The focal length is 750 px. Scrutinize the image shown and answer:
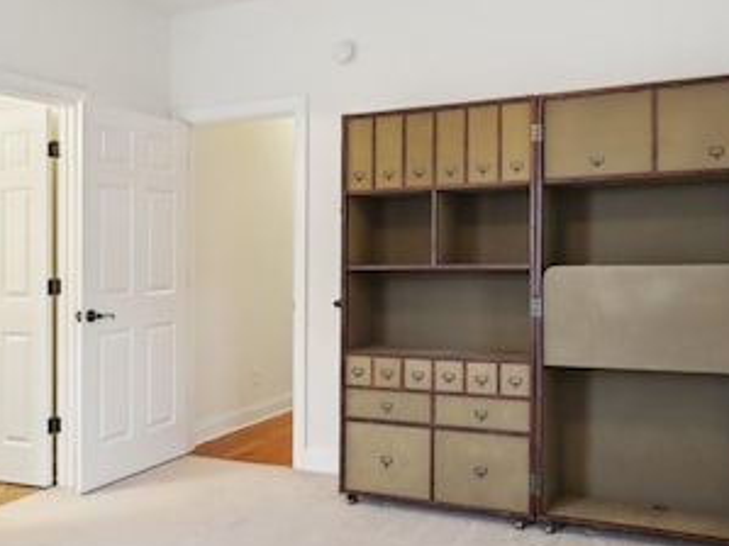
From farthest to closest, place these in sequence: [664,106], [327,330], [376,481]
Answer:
[327,330] → [376,481] → [664,106]

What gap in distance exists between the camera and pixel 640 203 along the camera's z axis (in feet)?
10.9

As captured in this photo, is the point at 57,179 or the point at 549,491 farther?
the point at 57,179

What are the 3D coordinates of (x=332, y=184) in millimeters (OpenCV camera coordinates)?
(-171, -512, 4273)

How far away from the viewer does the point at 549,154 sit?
323cm

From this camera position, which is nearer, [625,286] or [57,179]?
[625,286]

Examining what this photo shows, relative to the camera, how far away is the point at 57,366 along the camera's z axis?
4.15m

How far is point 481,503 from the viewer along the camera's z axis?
3386 mm

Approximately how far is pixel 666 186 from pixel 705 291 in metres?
0.57

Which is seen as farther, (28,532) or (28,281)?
(28,281)

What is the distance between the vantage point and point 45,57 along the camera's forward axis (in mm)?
3935

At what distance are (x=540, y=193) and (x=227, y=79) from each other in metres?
2.26

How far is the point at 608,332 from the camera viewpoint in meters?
3.10

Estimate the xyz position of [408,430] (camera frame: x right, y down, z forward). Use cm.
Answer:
(22, 75, 357)

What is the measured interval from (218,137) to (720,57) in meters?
3.21

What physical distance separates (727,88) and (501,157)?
97cm

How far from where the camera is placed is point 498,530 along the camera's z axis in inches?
131

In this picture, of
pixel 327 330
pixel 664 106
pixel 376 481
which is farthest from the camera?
pixel 327 330

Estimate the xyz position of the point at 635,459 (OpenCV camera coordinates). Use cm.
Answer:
(124, 85, 334)

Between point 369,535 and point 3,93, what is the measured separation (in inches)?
108

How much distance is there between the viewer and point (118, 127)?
4.23 m

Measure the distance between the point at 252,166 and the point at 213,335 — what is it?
1.28 metres

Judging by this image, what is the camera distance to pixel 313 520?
11.5ft
